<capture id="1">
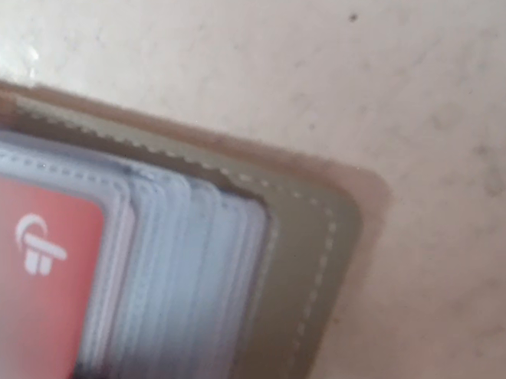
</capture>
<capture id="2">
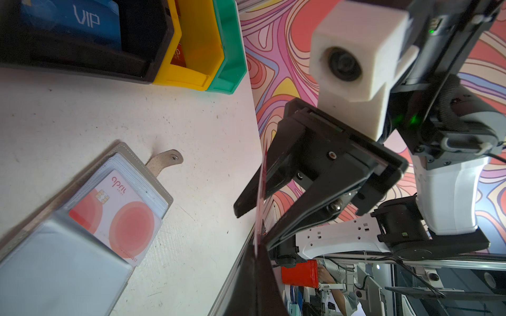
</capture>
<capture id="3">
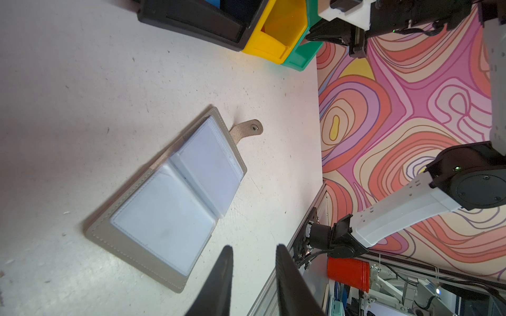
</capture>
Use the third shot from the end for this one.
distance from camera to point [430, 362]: 101 millimetres
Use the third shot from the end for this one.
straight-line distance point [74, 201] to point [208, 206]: 21 millimetres
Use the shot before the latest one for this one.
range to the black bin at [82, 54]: 145 millimetres
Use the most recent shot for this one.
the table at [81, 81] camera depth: 118 millimetres
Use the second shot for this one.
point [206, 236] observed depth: 332 millimetres
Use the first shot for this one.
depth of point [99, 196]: 81 millimetres
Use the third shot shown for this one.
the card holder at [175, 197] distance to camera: 168 millimetres
